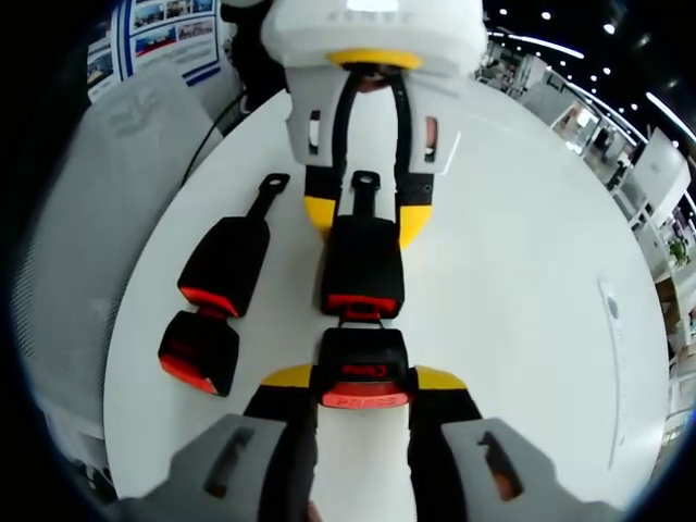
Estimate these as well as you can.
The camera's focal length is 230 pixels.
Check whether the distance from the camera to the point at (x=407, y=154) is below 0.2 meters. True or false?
true
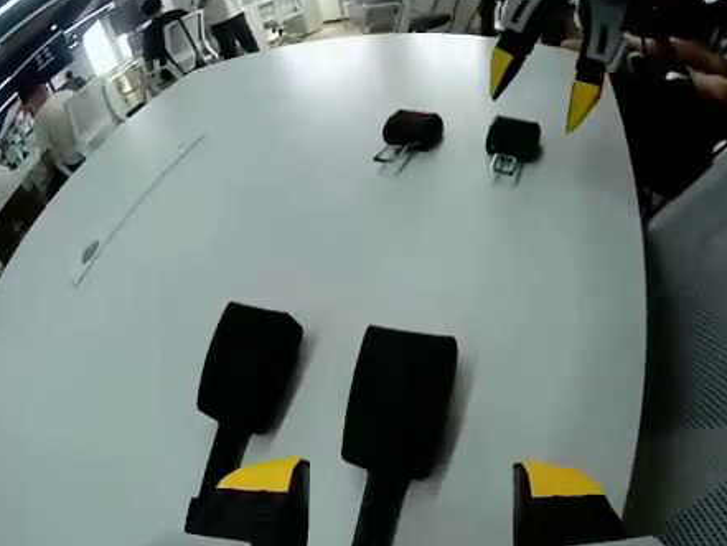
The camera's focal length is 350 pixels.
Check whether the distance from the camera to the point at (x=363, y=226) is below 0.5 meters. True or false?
true
